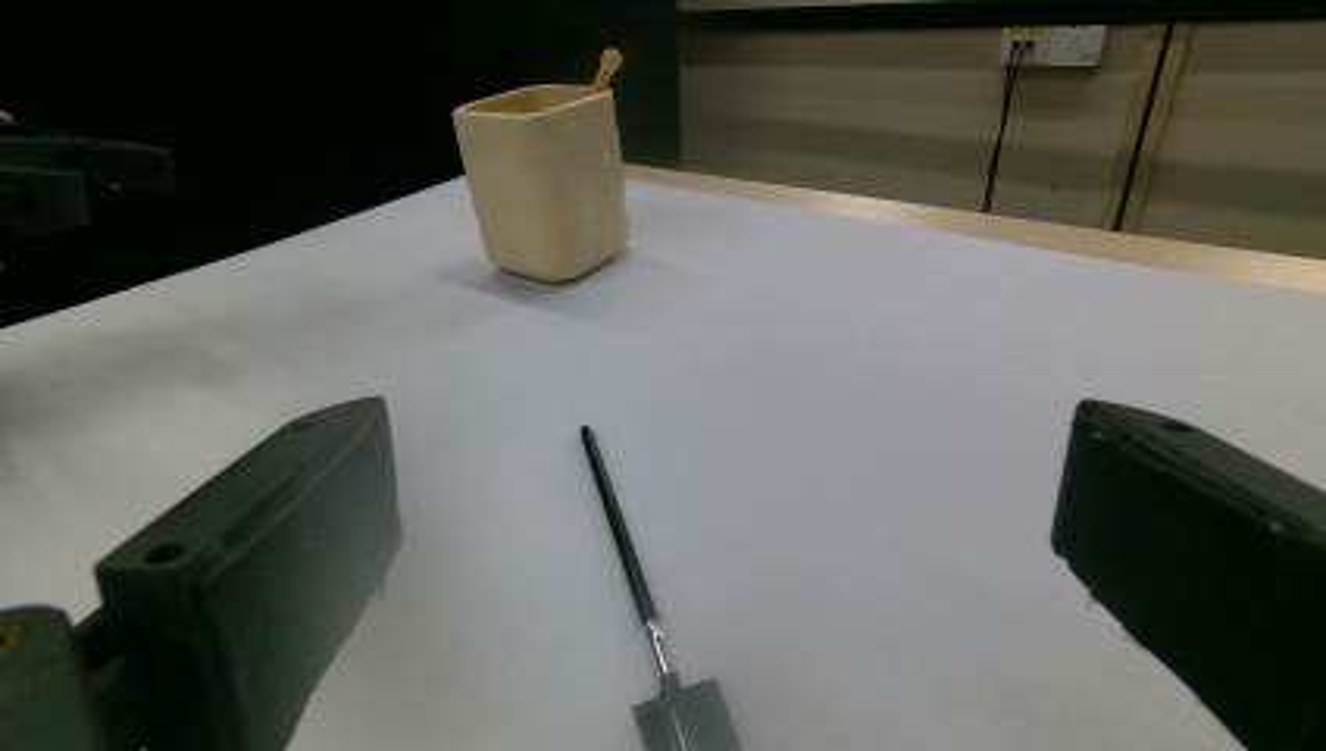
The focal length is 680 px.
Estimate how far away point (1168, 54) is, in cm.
115.4
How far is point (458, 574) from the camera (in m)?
0.245
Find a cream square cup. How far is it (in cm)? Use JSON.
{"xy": [536, 132], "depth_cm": 39.2}
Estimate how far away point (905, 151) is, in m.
1.482
